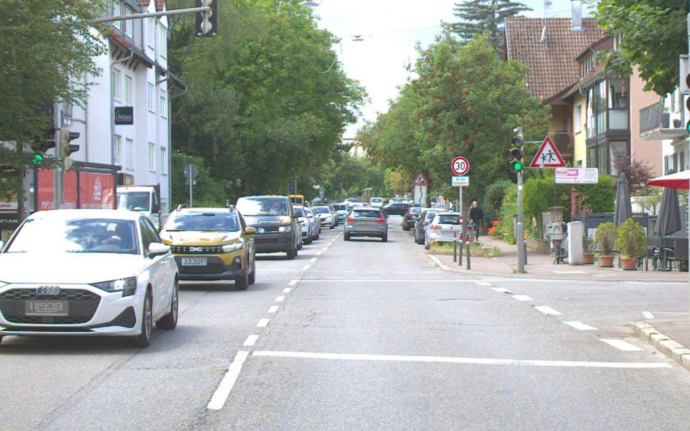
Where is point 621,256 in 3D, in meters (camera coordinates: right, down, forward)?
(7.02, 1.02, 43.14)

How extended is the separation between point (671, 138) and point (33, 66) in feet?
110

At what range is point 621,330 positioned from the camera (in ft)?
71.3

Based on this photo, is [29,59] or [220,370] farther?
[29,59]

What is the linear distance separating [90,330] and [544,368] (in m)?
4.62

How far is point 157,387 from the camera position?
14.1 m

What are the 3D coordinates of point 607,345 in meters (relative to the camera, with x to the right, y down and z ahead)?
(2.98, 1.47, 19.26)

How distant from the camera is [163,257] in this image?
18.5m

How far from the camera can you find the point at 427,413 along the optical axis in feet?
41.7

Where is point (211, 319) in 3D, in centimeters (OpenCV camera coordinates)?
(-176, 136, 2245)

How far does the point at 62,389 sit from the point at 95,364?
6.94 feet

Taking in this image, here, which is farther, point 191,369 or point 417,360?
point 417,360

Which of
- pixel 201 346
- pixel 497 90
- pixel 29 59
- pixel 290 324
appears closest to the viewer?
pixel 201 346

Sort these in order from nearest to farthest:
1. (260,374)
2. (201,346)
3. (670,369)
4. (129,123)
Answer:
(260,374) → (670,369) → (201,346) → (129,123)

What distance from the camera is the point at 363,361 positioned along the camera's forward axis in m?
16.5

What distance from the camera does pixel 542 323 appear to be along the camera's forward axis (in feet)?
74.7

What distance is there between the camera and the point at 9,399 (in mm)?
13422

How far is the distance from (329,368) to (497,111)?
131ft

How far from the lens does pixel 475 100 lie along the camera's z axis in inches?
2183

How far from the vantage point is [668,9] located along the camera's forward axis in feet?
75.0

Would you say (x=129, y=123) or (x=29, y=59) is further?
(x=129, y=123)

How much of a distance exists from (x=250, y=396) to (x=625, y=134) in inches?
2230

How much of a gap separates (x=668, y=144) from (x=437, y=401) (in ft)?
185
